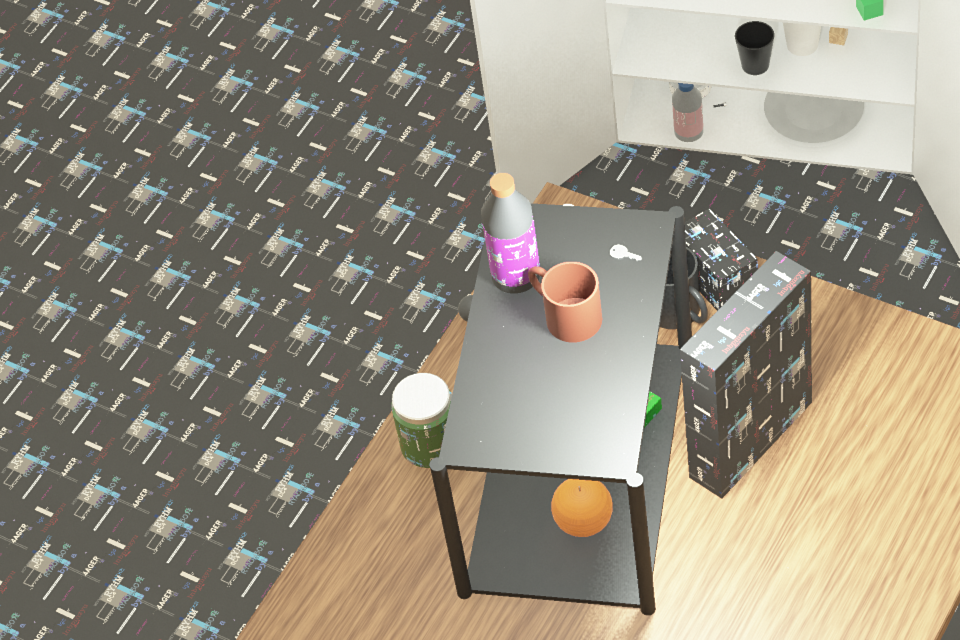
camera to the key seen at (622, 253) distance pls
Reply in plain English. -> The depth of the key seen at (622, 253) is 3.38 meters.
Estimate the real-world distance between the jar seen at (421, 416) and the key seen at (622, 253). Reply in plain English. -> Measured in 3D, the distance from the jar seen at (421, 416) to the key seen at (622, 253) is 0.36 meters.
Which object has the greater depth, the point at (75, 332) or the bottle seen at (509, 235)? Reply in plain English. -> Between the point at (75, 332) and the bottle seen at (509, 235), the object deeper in the scene is the point at (75, 332).
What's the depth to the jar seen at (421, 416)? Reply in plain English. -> Relative to the camera, the jar seen at (421, 416) sits at a depth of 3.49 meters.
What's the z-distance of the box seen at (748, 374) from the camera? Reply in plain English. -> The box seen at (748, 374) has a depth from the camera of 3.35 meters.
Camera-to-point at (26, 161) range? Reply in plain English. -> The distance from the camera to the point at (26, 161) is 5.28 meters.
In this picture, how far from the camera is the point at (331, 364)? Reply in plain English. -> The camera's distance to the point at (331, 364) comes out to 4.88 meters.
